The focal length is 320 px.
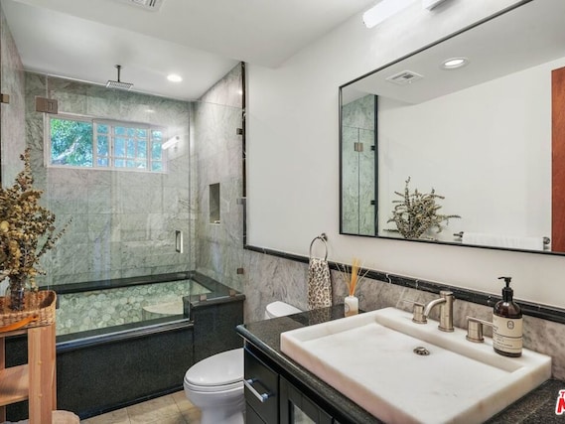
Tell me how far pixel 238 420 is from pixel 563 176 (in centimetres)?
195

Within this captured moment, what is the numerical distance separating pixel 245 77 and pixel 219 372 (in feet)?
7.79

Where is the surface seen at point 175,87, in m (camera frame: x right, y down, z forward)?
(-1.19, -1.38, 3.58)

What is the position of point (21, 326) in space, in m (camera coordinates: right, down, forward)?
(-1.12, 0.49, 1.39)

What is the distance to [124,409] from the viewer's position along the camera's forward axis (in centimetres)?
224

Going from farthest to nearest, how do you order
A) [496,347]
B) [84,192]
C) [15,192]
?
[84,192] > [15,192] > [496,347]

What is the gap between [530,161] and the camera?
1075mm

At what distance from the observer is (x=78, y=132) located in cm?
276

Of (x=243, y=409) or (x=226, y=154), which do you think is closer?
(x=243, y=409)

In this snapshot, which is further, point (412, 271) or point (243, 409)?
point (243, 409)

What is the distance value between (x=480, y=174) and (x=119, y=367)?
250 centimetres

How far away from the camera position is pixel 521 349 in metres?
1.00

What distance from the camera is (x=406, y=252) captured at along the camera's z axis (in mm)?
1493

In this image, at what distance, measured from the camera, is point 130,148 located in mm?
3050

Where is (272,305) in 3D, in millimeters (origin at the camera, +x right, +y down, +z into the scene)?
(-67, 637, 2186)

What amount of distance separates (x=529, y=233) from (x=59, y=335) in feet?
9.20

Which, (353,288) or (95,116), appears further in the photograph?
(95,116)

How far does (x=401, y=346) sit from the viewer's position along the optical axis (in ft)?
3.90

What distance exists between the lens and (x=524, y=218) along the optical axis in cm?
109

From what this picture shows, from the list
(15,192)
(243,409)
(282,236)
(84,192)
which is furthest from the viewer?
(84,192)

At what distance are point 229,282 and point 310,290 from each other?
127 cm

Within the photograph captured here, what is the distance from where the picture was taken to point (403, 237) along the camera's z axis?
59.2 inches

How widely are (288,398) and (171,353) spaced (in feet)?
5.51
